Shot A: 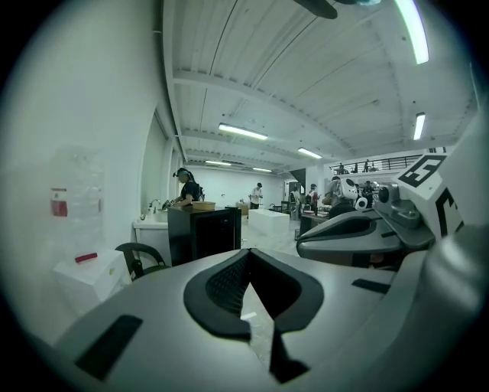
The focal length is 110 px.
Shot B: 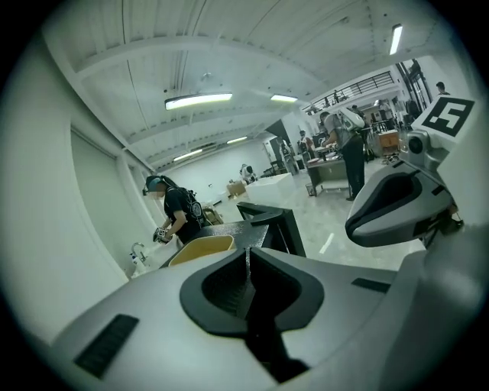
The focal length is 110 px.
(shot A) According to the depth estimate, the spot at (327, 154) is 354 cm from the camera.
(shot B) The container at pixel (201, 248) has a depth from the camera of 30 cm.
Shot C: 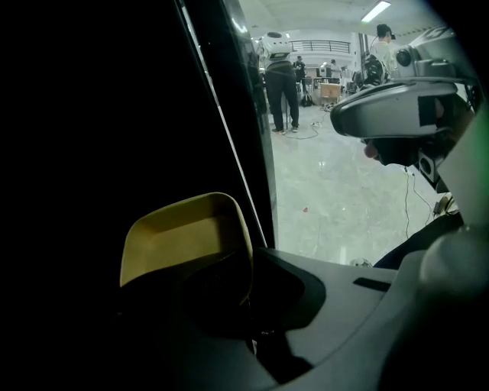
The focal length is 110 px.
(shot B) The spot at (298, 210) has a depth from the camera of 218 cm.
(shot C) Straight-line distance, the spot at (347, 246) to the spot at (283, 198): 56 cm.
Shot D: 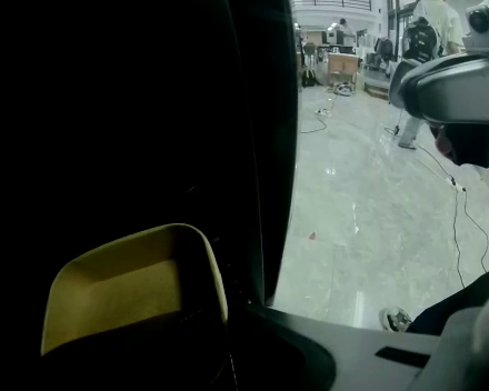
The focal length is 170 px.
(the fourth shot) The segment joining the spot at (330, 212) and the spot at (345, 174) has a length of 38 cm.
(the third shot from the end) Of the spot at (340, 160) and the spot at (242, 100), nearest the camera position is the spot at (340, 160).
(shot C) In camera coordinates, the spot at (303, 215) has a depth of 75 cm.
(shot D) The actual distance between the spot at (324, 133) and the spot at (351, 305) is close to 149 cm.
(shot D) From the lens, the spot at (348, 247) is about 72 cm away.
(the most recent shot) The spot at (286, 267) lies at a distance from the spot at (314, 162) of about 84 cm.
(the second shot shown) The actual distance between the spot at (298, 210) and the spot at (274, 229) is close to 209 cm.
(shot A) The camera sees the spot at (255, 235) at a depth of 311 cm.
